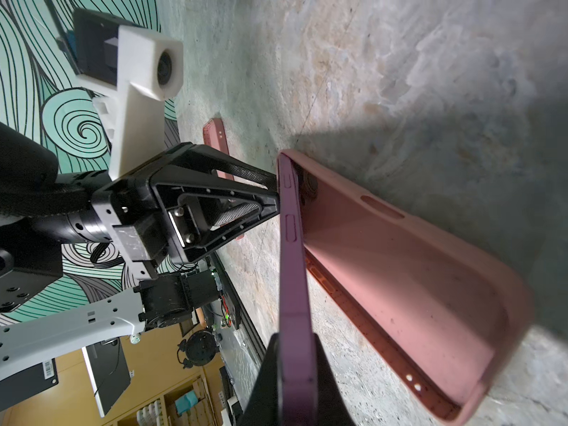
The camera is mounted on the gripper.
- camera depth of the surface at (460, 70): 0.08 meters
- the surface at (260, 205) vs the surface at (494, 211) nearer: The surface at (494, 211)
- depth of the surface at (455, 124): 0.08 meters
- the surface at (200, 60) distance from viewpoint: 0.31 meters
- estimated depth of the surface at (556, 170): 0.06 meters
